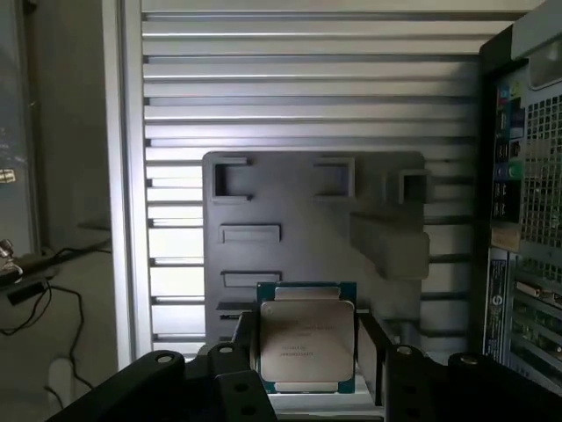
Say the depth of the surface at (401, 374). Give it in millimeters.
95mm.

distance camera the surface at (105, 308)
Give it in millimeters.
1185mm.

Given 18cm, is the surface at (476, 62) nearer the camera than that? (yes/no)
No.

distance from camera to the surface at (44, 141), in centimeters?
113.6cm.

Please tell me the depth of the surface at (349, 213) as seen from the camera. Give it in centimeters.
33.7cm.

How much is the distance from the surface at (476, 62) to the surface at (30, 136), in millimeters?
1217mm.

